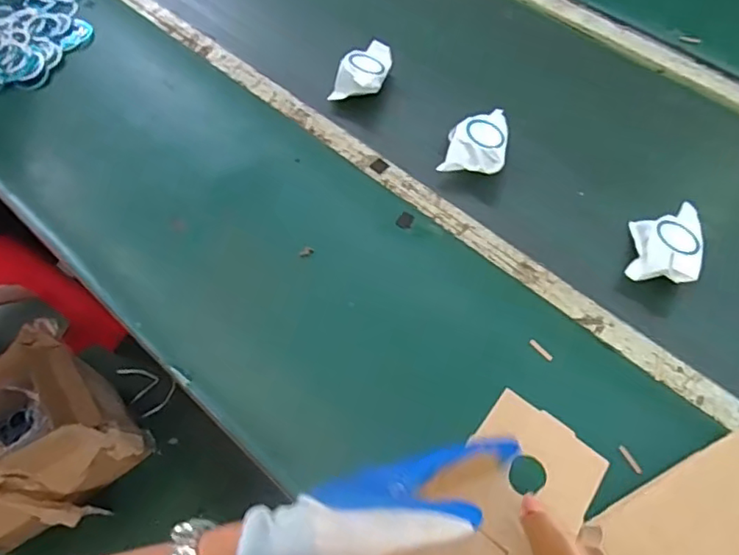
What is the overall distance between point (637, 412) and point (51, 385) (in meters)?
1.07

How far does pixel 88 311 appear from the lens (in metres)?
1.41

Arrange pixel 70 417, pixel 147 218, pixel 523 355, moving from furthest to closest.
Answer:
pixel 70 417 > pixel 147 218 > pixel 523 355

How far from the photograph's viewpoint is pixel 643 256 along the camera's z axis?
680mm

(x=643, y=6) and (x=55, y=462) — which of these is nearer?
(x=643, y=6)

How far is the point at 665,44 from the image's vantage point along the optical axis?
0.91 metres

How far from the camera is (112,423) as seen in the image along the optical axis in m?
1.20

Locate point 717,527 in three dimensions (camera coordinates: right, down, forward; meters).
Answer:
(0.314, 0.225, 0.517)

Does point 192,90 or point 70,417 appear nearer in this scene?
point 192,90

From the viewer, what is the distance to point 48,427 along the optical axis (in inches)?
43.08

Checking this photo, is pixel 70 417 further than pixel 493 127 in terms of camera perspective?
Yes

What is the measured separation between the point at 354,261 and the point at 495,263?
0.17 metres

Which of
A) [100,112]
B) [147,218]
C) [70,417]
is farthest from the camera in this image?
[70,417]

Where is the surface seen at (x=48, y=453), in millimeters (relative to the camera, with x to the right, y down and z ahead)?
(-600, 331, 1131)

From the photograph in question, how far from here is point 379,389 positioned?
0.68 m

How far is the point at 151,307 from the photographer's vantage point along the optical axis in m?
0.68

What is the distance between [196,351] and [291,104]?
15.92 inches

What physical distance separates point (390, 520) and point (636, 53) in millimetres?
855

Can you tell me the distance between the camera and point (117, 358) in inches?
58.56

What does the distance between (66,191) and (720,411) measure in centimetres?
83.1

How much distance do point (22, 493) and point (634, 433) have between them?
3.658 ft

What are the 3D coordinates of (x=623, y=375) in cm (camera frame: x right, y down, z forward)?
(27.5, 10.6, 62.6)

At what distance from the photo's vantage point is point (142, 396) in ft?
4.68
